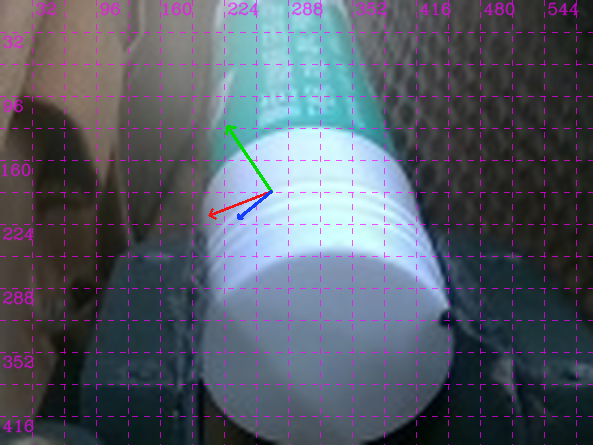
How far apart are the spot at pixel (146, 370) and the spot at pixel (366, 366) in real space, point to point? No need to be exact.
3 cm
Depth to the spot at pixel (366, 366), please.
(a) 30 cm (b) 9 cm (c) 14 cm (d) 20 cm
(b)
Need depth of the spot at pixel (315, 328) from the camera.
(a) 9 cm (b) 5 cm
(a)
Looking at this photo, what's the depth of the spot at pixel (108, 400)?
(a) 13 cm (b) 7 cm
(b)
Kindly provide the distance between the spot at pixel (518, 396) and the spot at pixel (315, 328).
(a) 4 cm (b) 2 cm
(b)
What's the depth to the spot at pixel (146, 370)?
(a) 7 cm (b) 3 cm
(a)
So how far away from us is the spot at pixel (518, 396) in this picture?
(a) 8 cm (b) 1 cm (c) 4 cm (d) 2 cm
(a)
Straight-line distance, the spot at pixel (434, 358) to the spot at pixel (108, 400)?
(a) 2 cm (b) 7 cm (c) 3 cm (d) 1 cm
(c)
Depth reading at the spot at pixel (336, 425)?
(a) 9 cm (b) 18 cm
(a)
